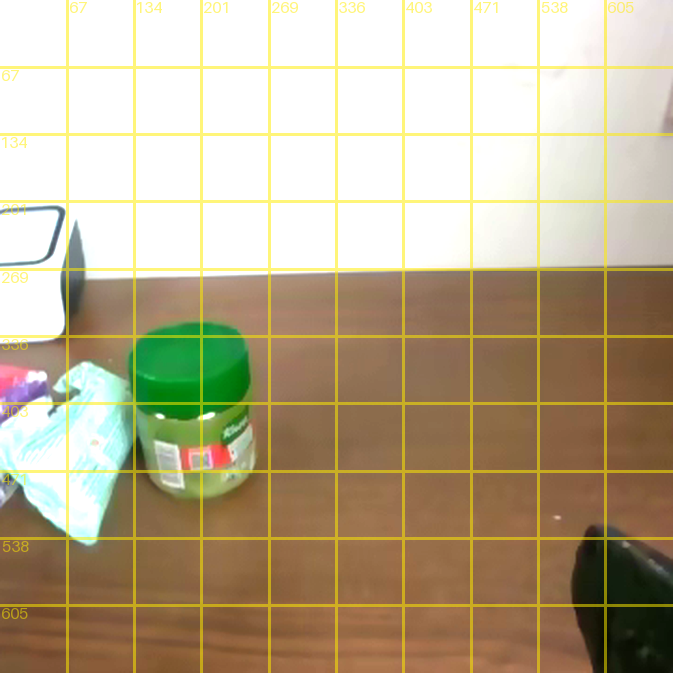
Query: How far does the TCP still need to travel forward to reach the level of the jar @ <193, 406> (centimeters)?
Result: 20.0
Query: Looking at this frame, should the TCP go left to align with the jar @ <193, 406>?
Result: Yes
